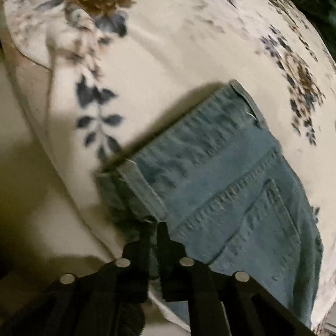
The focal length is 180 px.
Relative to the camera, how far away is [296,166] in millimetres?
236

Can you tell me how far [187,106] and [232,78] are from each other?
0.272 feet

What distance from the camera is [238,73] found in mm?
207

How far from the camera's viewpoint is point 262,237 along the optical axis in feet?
0.626

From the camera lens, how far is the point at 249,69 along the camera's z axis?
21.3 cm

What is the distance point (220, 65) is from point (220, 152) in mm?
123

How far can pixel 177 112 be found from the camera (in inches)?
7.31

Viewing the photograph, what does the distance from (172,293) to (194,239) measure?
0.101m

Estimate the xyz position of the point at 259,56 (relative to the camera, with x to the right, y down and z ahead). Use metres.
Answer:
(0.151, -0.181, 0.221)

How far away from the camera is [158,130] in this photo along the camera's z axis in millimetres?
180

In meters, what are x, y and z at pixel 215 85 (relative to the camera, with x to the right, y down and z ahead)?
(0.060, -0.102, 0.198)

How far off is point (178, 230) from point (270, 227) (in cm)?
12.8

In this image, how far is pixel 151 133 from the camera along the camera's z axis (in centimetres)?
17.8

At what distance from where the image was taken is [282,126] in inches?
8.90
